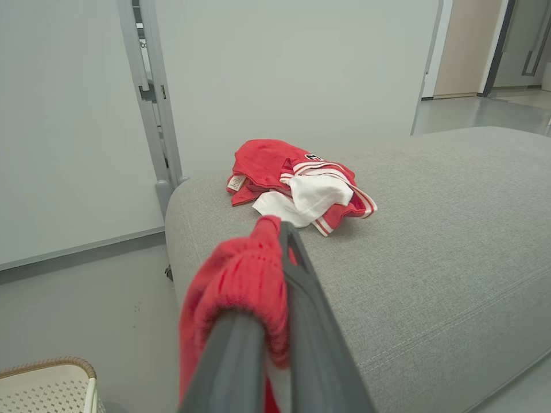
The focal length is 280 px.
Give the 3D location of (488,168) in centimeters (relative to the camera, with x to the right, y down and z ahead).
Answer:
(43.0, -7.6, 57.7)

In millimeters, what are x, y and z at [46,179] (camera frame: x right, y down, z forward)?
(-609, -71, 713)

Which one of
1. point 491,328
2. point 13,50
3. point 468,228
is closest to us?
point 491,328

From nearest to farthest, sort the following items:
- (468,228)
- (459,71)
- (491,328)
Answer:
(491,328) → (468,228) → (459,71)

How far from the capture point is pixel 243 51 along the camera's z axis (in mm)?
786

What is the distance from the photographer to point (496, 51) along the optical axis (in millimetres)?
3397

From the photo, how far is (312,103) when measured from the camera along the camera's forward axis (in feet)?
3.11

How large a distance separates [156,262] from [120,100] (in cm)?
48.0

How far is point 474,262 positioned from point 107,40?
85.5cm

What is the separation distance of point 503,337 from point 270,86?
0.80 meters

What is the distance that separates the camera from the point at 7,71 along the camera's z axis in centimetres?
58.9

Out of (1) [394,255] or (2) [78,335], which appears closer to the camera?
(1) [394,255]

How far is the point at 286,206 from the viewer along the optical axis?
16.57 inches

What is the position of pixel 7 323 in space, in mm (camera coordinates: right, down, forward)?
(-678, 298, 664)

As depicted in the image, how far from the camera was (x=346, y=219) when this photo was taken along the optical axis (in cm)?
41.3

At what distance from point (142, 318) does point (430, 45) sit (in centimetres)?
131.2

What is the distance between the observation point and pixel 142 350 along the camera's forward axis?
614 mm

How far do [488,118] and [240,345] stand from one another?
340.5 cm

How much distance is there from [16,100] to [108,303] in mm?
544

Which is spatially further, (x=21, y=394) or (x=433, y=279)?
(x=21, y=394)

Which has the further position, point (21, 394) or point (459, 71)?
point (459, 71)

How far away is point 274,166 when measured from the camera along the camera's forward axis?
0.47 m

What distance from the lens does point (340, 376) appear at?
0.05 metres
